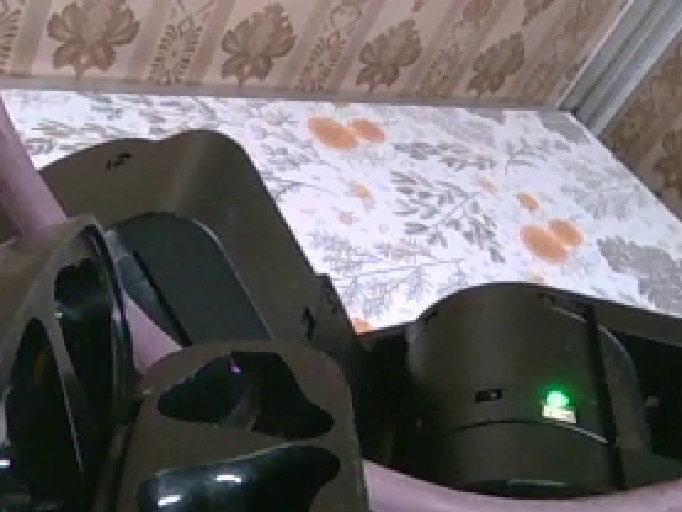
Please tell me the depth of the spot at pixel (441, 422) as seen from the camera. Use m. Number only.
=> 0.214
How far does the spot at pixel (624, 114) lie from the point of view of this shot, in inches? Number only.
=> 40.1
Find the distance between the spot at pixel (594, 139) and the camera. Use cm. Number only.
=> 95.8
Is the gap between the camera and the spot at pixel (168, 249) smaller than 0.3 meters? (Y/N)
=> Y
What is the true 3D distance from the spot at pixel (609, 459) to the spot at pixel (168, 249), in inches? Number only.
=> 3.9
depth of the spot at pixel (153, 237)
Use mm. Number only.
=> 183
